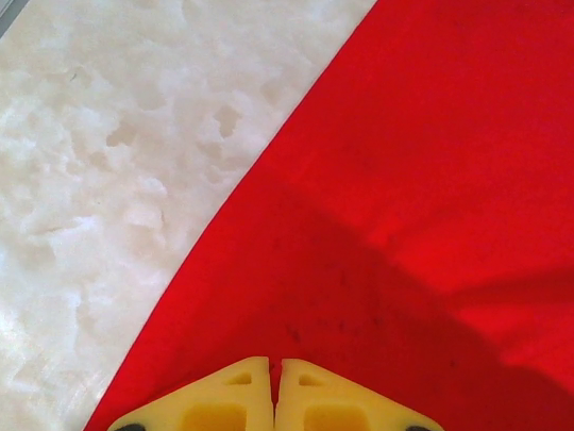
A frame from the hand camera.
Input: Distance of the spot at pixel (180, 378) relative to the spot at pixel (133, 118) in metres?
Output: Around 0.117m.
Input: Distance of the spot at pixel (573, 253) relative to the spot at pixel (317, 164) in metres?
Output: Around 0.117m.
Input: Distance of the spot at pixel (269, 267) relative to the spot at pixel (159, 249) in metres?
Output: Around 0.050m.
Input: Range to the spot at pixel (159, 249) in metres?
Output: Around 0.184m.
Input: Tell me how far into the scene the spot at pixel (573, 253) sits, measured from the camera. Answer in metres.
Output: Around 0.183m.
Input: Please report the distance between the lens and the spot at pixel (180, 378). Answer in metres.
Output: Around 0.176m.
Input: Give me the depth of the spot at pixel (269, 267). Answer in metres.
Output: Around 0.183m.
